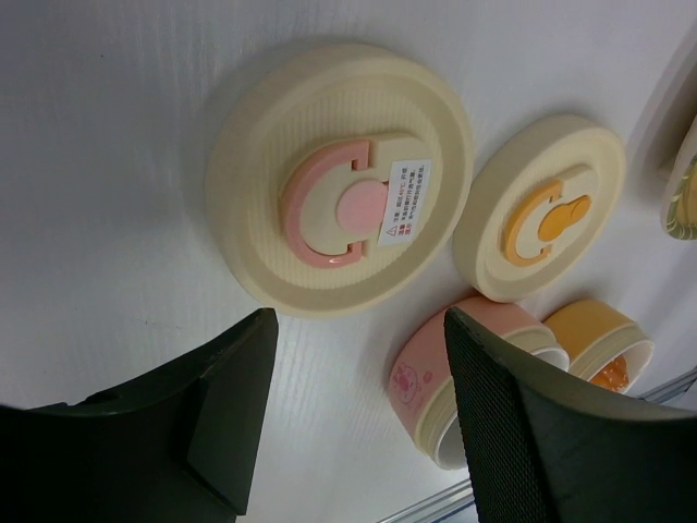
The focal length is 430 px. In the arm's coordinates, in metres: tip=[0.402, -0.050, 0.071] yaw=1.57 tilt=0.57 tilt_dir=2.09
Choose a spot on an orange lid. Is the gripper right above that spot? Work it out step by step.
Orange lid: at (541, 207)
Where the gripper would land: (312, 263)
Offset right in the picture ~ 0.138 m
Offset up in the picture ~ -0.009 m (as if seen from straight overhead; perspective puts the point's pixel above the landing spot)
Picture right, in the arm's axes = (cos(yaw), sin(yaw)) = (cos(1.57), sin(1.57)) = (0.001, 1.000)
Picture up, in the arm's axes = (-sin(yaw), cos(yaw)) = (-1.000, 0.001)
Move = offset right * picture right + offset up * picture up = 0.138 * (0.001, 1.000) + (-0.009) * (-1.000, 0.001) = (0.009, 0.138) m
Goal = tip + move = (0.402, -0.050) + (0.009, 0.138) = (0.411, 0.088) m
Length of the move = sqrt(0.009**2 + 0.138**2) = 0.138 m
Lined up (within 0.02 m)? 0.138 >= 0.02, so no
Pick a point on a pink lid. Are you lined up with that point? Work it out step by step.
Pink lid: at (340, 180)
Where the gripper would land: (312, 263)
Offset right in the picture ~ 0.013 m
Offset up in the picture ~ 0.035 m
Picture right, in the arm's axes = (cos(yaw), sin(yaw)) = (cos(1.57), sin(1.57)) = (0.001, 1.000)
Picture up, in the arm's axes = (-sin(yaw), cos(yaw)) = (-1.000, 0.001)
Move = offset right * picture right + offset up * picture up = 0.013 * (0.001, 1.000) + 0.035 * (-1.000, 0.001) = (-0.035, 0.013) m
Goal = tip + move = (0.402, -0.050) + (-0.035, 0.013) = (0.367, -0.037) m
Length of the move = sqrt((-0.035)**2 + 0.013**2) = 0.037 m
Lined up (within 0.02 m)? 0.037 >= 0.02, so no
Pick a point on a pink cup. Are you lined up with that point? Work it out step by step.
Pink cup: at (436, 376)
Where the gripper would land: (312, 263)
Offset right in the picture ~ 0.065 m
Offset up in the picture ~ -0.093 m
Picture right, in the arm's axes = (cos(yaw), sin(yaw)) = (cos(1.57), sin(1.57)) = (0.001, 1.000)
Picture up, in the arm's axes = (-sin(yaw), cos(yaw)) = (-1.000, 0.001)
Move = offset right * picture right + offset up * picture up = 0.065 * (0.001, 1.000) + (-0.093) * (-1.000, 0.001) = (0.093, 0.065) m
Goal = tip + move = (0.402, -0.050) + (0.093, 0.065) = (0.495, 0.015) m
Length of the move = sqrt(0.093**2 + 0.065**2) = 0.113 m
Lined up (within 0.02 m)? 0.113 >= 0.02, so no
